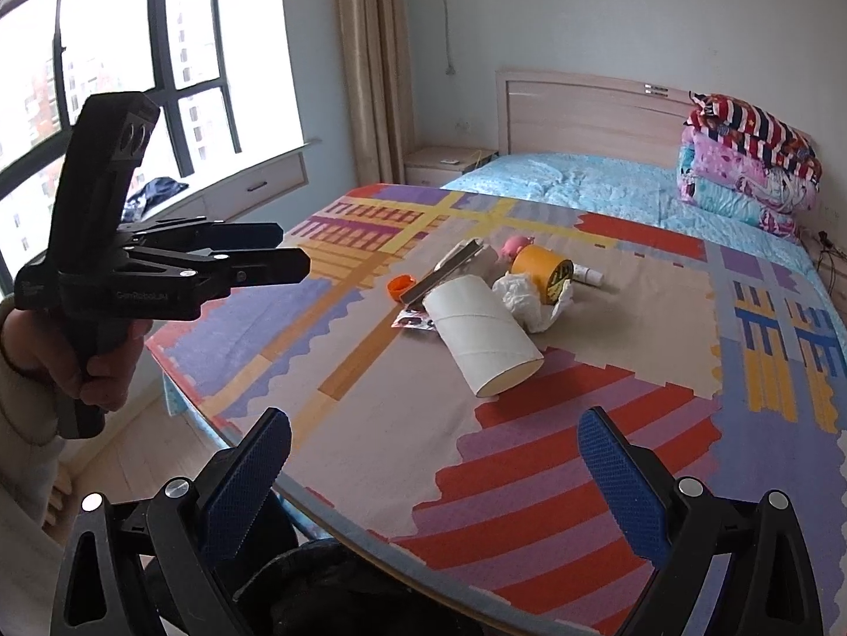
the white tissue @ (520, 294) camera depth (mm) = 291
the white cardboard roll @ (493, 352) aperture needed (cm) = 5.4
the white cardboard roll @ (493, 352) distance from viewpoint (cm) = 24.5
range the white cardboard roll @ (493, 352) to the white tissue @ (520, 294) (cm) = 6.9
